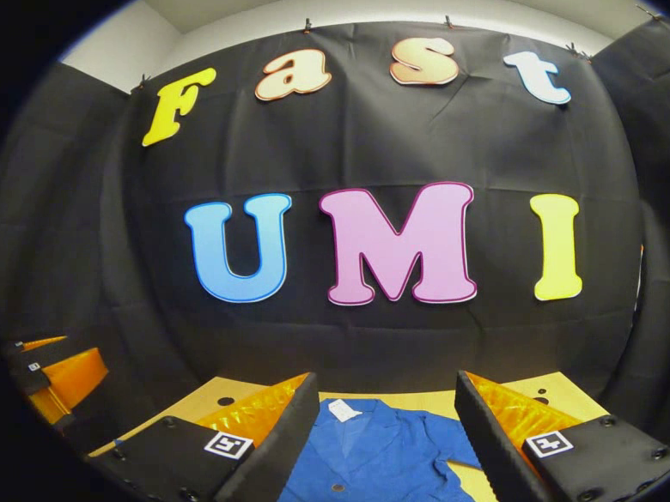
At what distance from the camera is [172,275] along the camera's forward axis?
0.836 meters

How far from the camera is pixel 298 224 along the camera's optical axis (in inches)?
28.91

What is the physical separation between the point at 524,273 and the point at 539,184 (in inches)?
11.48

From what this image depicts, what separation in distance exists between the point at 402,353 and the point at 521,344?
0.345 m

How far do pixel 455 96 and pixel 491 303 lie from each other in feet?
2.286

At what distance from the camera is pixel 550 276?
571 millimetres

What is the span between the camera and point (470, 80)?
0.643 meters

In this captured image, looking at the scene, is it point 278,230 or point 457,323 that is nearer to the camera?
point 457,323

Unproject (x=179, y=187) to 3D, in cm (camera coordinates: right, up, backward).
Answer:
(-54.3, 24.5, -81.9)

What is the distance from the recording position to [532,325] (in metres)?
0.585

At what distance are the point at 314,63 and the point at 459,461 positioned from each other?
131.2cm

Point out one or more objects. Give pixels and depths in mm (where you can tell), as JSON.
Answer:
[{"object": "garment", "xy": [380, 484]}, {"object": "short sleeve", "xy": [456, 449], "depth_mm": 384}]

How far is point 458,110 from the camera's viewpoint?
2.127ft

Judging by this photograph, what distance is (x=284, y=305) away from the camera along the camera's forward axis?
74.5 centimetres

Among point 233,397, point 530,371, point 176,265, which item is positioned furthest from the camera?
point 176,265

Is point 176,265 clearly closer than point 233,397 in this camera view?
No

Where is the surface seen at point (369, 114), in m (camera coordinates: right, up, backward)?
(0.083, 0.442, -0.693)

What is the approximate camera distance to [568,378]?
1.802ft
